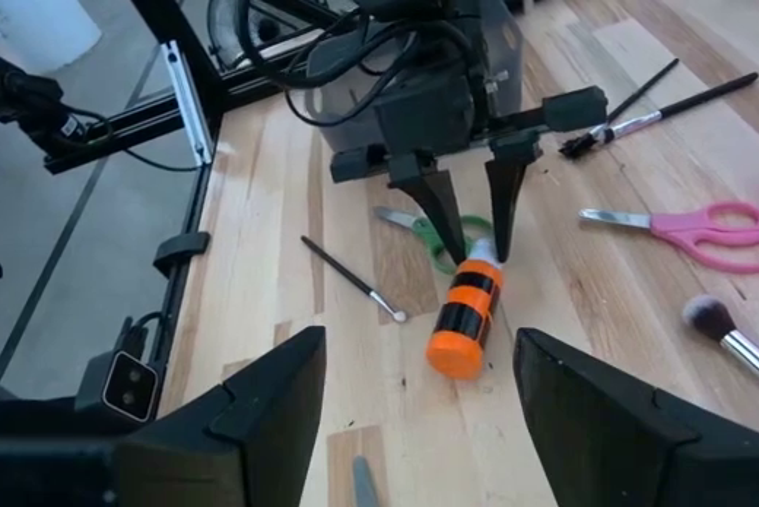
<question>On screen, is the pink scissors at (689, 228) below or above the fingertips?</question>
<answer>above</answer>
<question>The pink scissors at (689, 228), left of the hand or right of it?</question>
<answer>right</answer>
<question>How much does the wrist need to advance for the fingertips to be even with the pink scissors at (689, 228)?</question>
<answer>0.211 m</answer>
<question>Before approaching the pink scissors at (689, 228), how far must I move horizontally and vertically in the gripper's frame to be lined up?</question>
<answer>0.200 m right and 0.032 m down</answer>
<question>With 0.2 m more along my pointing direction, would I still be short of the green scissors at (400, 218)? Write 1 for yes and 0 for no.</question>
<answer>1</answer>
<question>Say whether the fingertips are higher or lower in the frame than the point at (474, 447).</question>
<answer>higher</answer>
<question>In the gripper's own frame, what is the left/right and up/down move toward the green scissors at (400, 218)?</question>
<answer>0.010 m right and 0.051 m down</answer>
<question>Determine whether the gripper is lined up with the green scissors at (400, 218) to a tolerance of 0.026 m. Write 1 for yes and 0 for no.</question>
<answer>0</answer>
